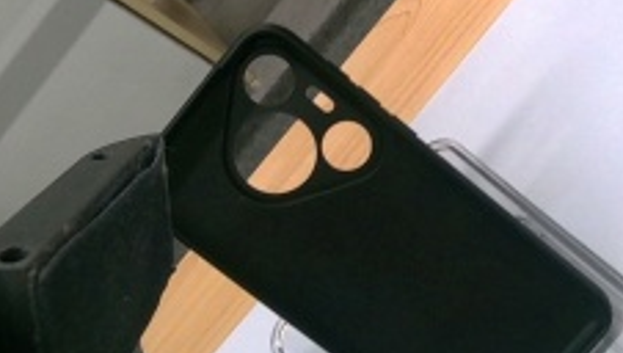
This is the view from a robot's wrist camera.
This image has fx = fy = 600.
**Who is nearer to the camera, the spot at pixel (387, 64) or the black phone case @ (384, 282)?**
the black phone case @ (384, 282)

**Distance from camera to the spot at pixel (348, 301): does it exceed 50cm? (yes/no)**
no

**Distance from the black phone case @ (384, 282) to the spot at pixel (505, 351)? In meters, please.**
0.052m

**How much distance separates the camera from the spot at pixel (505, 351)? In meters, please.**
0.219m

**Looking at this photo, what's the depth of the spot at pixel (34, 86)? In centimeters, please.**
123.1cm

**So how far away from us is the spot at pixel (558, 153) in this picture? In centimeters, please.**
25.9cm

